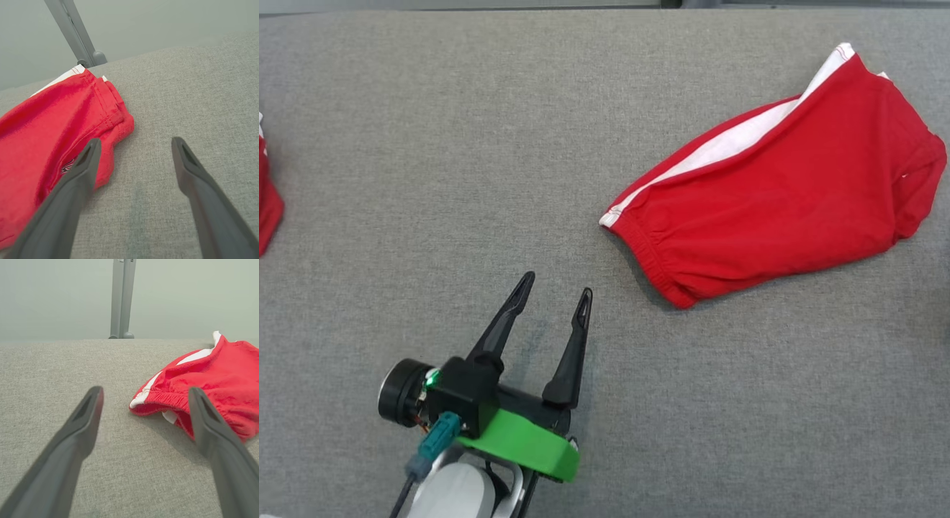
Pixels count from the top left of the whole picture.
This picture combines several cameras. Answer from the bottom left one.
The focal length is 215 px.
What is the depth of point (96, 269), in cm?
61.4
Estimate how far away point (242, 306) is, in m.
0.850
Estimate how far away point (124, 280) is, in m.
0.662
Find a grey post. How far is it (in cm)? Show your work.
Location: (121, 283)
Edge pixels: (112, 284), (133, 285)
Span in pixels = sqrt((133 - 112)^2 + (285 - 284)^2) = 21 px
Real span ≈ 6.7 cm
Distance = focal length * real span / span in pixels = 215 * 6.7 / 21 = 68.6 cm
